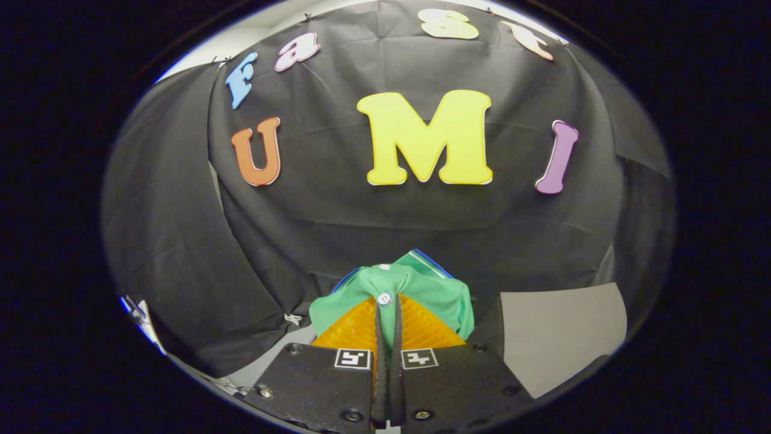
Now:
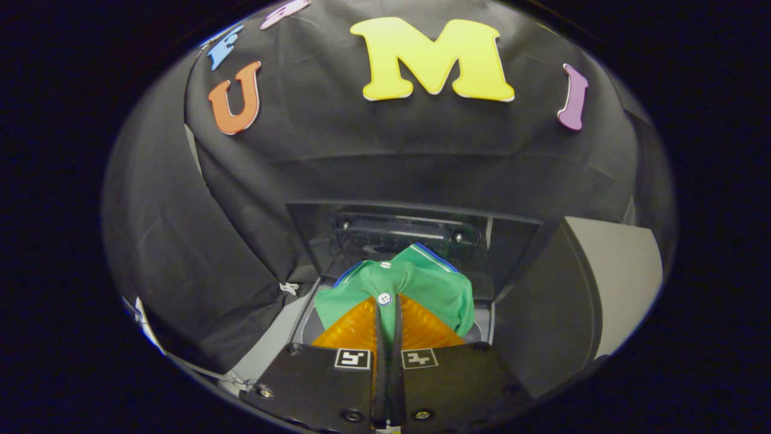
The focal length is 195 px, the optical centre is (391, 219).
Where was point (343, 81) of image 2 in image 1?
[351, 160]
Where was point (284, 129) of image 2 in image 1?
[302, 194]
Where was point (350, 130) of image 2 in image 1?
[357, 205]
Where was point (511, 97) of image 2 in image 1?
[489, 180]
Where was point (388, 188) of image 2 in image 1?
[385, 251]
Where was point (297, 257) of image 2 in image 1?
[304, 294]
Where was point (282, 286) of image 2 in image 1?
[286, 316]
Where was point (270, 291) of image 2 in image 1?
[275, 319]
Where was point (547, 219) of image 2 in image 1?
[524, 274]
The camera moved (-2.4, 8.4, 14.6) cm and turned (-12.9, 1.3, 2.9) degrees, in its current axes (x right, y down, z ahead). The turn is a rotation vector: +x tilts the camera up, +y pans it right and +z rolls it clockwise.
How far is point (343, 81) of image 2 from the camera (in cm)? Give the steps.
In image 1: (351, 160)
Lens distortion: too large to triangulate
Depth ≈ 35.3 cm
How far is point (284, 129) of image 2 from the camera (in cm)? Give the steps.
In image 1: (302, 194)
Lens distortion: too large to triangulate
Depth ≈ 47.0 cm
